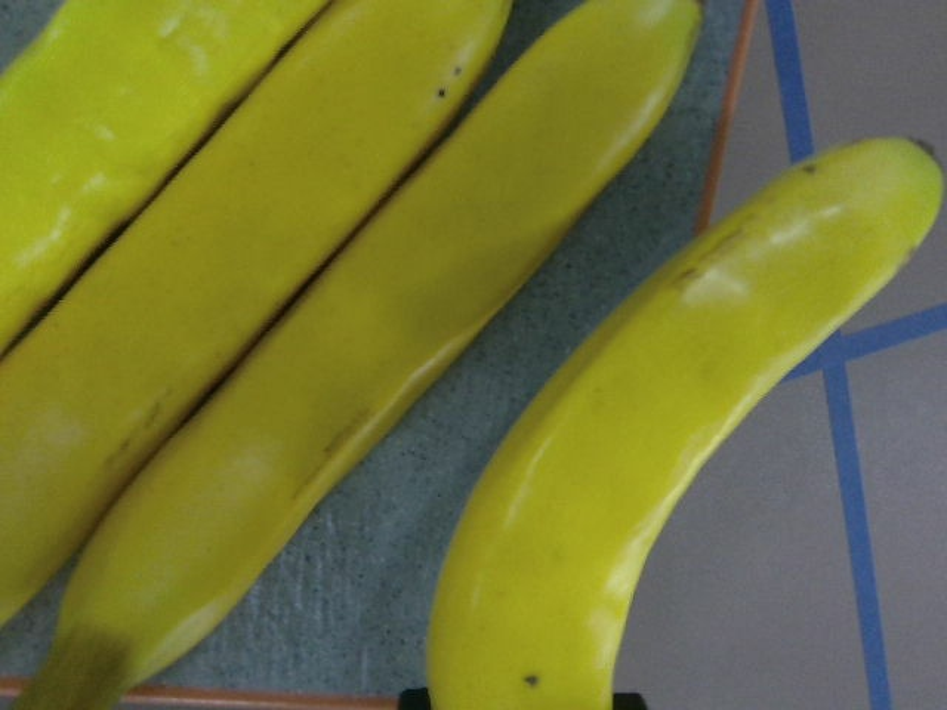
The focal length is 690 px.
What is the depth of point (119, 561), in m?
0.135
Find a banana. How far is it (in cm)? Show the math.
Position in the image: (126, 354)
Edge pixels: (144, 213), (266, 320)
Span in pixels = √((266 − 144)² + (320 − 213)²) = 162 px
Actual span ≈ 3.4 cm
Distance = focal length × actual span ÷ span in pixels = 690 × 3.4 ÷ 162 = 14.5 cm
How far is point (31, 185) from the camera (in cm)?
13.6
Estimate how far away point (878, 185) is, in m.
0.137
